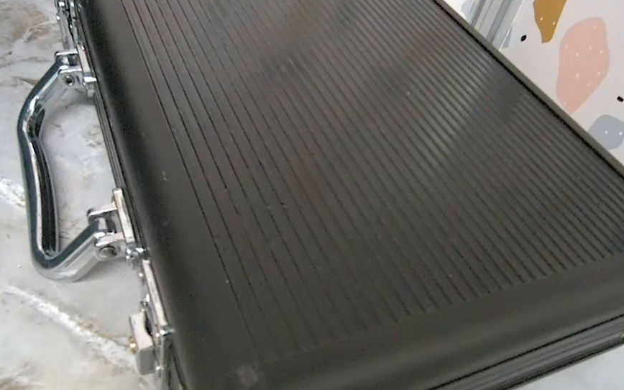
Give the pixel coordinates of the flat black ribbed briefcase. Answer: (349, 147)
